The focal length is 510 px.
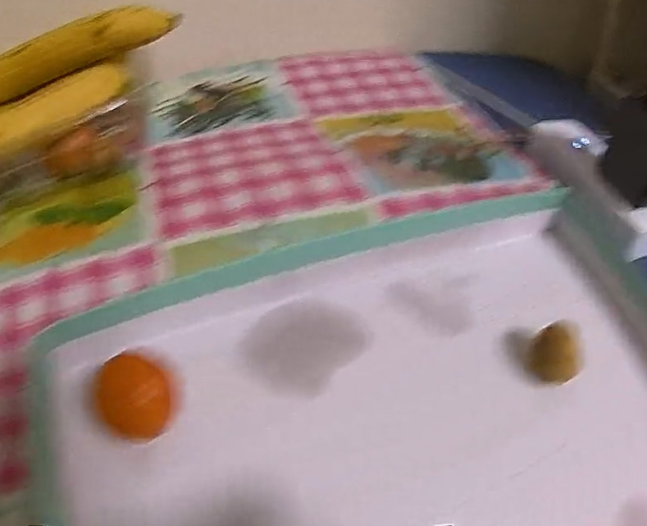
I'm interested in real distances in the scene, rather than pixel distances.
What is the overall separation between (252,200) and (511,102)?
0.934 feet

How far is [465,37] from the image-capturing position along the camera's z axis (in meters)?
0.506

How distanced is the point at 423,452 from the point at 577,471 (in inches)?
2.91

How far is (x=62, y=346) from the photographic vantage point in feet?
0.672

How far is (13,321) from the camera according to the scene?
23.5cm

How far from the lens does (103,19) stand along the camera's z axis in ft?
1.002

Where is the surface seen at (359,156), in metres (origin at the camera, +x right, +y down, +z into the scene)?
(0.025, -0.072, 0.333)

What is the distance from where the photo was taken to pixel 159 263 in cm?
25.9

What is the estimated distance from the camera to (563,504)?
0.178m

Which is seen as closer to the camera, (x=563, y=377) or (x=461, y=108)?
(x=563, y=377)

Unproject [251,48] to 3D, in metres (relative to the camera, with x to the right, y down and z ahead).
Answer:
(-0.060, -0.210, 0.454)

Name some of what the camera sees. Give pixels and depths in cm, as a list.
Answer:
- orange (134, 395): 17.7 cm
- small olive-brown fruit (553, 352): 20.8 cm
- white power strip (644, 230): 28.2 cm

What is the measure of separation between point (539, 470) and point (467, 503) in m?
0.038

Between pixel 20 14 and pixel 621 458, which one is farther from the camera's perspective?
pixel 20 14

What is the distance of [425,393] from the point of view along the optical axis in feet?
0.698

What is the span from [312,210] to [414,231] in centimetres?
6.4

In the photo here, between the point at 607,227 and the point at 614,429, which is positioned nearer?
the point at 614,429

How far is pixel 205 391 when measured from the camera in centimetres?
20.9
